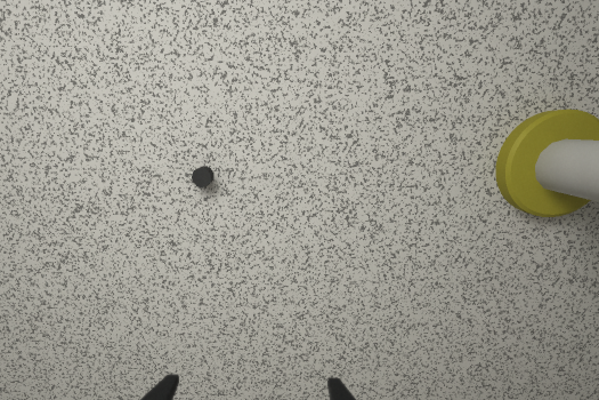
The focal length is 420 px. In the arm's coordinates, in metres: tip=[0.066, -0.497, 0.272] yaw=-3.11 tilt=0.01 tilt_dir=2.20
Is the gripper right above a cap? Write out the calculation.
Cap: at (202, 176)
Where the gripper would land: (268, 233)
Error right in the image ≈ -0.056 m
Error up in the image ≈ 0.055 m
Image right, in the arm's axes = (cos(yaw), sin(yaw)) = (cos(-3.11), sin(-3.11)) = (-1.000, -0.032)
Image up, in the arm's axes = (-sin(yaw), cos(yaw)) = (0.032, -1.000)
Move = error right × image right + error up × image up = -0.056 × (-1.000, -0.032) + 0.055 × (0.032, -1.000) = (0.058, -0.053) m
New position = tip + move = (0.066, -0.497) + (0.058, -0.053) = (0.124, -0.550) m
Distance to move = √(0.058² + (-0.053)²) = 0.079 m
Lined up (within 0.02 m)? 0.079 ≥ 0.02, so no
